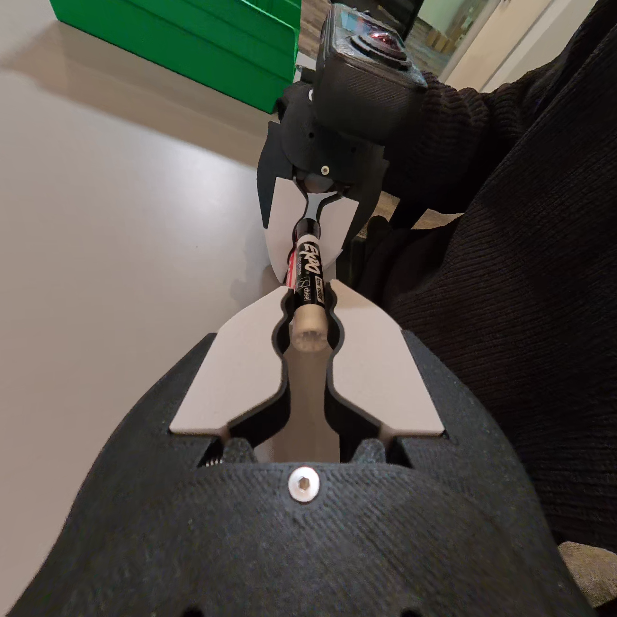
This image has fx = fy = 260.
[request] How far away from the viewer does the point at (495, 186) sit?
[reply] 24.8 centimeters
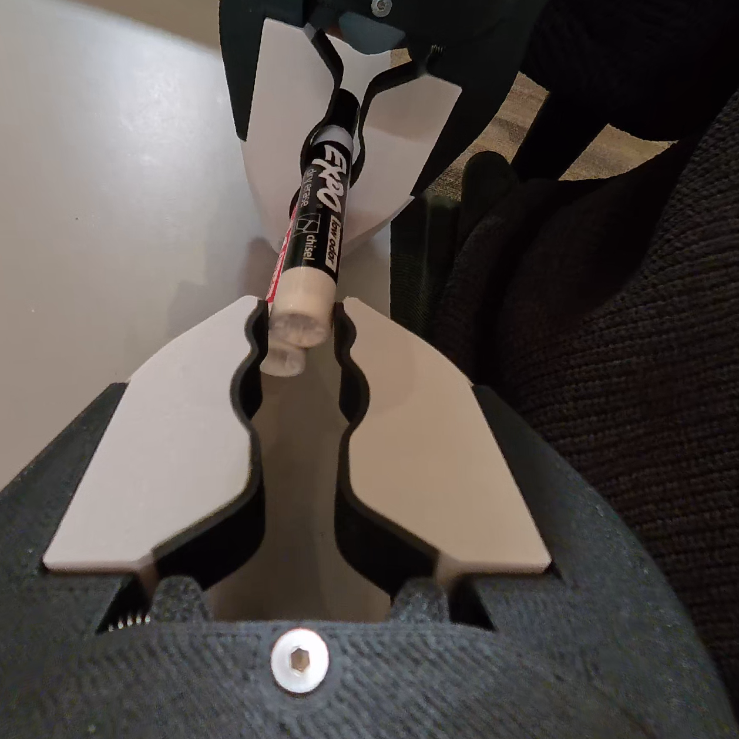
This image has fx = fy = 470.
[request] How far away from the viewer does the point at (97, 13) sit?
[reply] 22.9 centimeters
